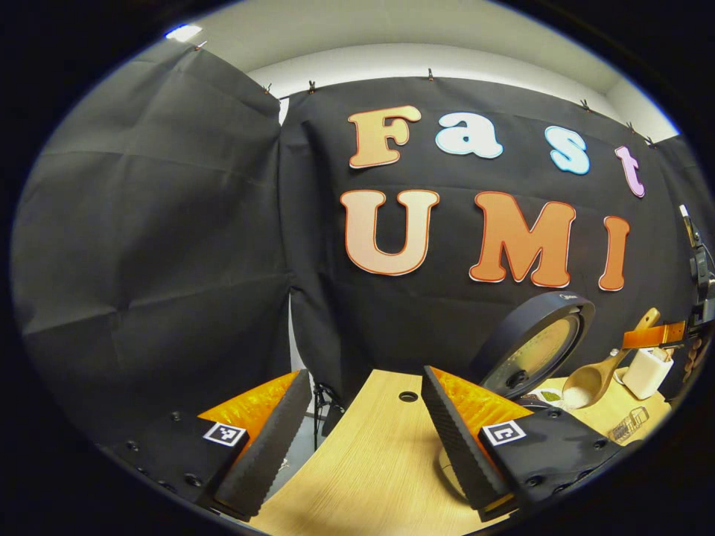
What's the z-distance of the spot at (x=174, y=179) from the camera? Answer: Measured from the camera, the spot at (x=174, y=179) is 0.431 meters away.
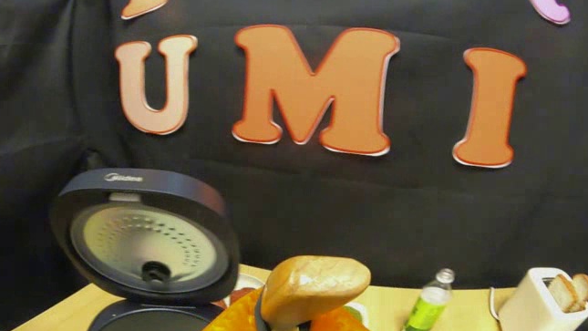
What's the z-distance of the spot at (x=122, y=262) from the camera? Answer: Measured from the camera, the spot at (x=122, y=262) is 0.305 meters away.
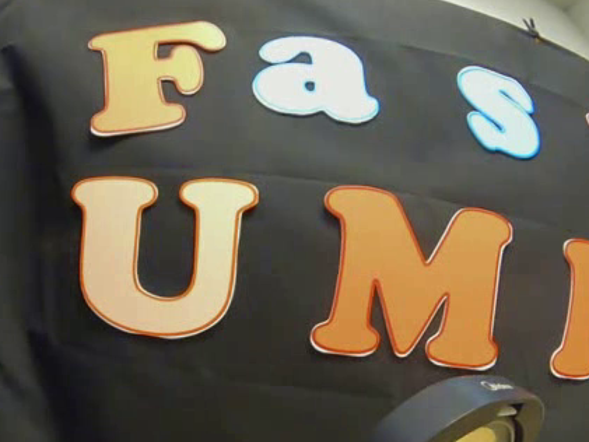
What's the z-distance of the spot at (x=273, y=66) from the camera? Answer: Measured from the camera, the spot at (x=273, y=66) is 0.848 meters away.
